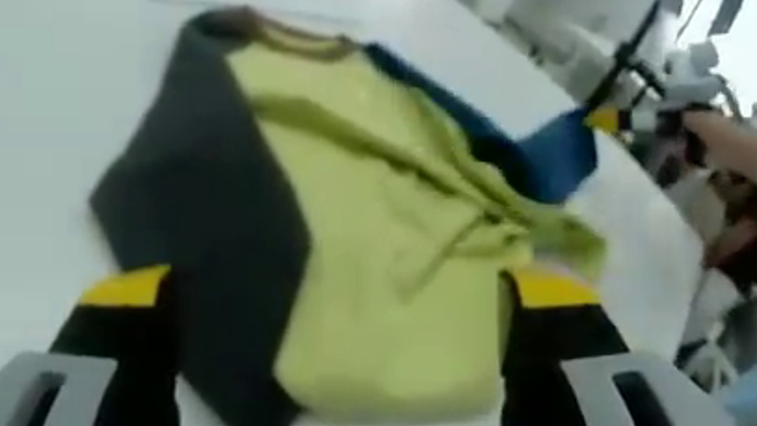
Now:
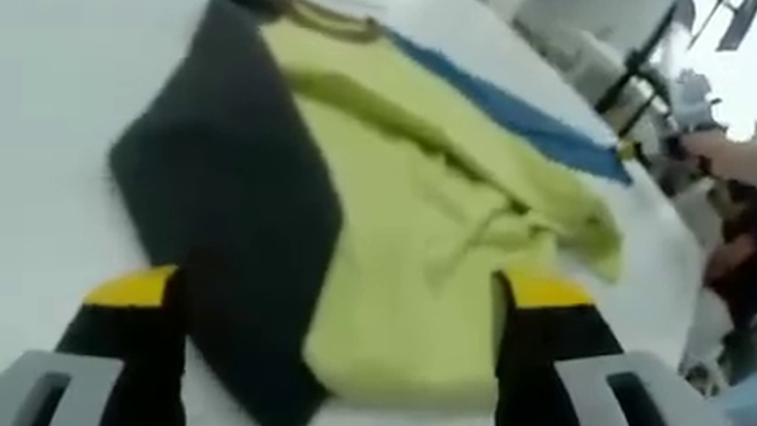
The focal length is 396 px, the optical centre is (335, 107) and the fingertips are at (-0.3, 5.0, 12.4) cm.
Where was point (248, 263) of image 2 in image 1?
[221, 285]
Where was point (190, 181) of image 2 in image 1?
[164, 212]
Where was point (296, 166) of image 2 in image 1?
[265, 190]
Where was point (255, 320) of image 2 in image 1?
[230, 338]
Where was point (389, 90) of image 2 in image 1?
[356, 111]
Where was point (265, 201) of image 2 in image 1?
[234, 227]
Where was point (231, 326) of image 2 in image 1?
[208, 345]
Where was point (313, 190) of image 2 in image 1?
[281, 212]
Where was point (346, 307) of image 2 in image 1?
[317, 324]
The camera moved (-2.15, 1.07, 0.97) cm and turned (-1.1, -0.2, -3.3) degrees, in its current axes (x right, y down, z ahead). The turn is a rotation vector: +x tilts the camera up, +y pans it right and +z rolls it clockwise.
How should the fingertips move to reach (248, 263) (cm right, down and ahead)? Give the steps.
In image 1: (221, 285)
Lens distortion: too large to triangulate
Depth ≈ 16.4 cm
Right of the camera ≈ -3.9 cm
Down from the camera ≈ 7.0 cm
Offset = (right, down, depth) - fingertips = (-3.9, 7.0, 16.4) - (-0.3, 5.0, 12.4) = (-3.6, 2.0, 4.0) cm
Would closing now pinch that exact spot? no
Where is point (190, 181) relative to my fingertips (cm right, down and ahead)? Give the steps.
In image 1: (164, 212)
Lens distortion: too large to triangulate
Depth ≈ 18.3 cm
Right of the camera ≈ -7.1 cm
Down from the camera ≈ 3.6 cm
Offset = (right, down, depth) - fingertips = (-7.1, 3.6, 18.3) - (-0.3, 5.0, 12.4) = (-6.8, -1.4, 5.9) cm
Would closing now pinch that exact spot? no
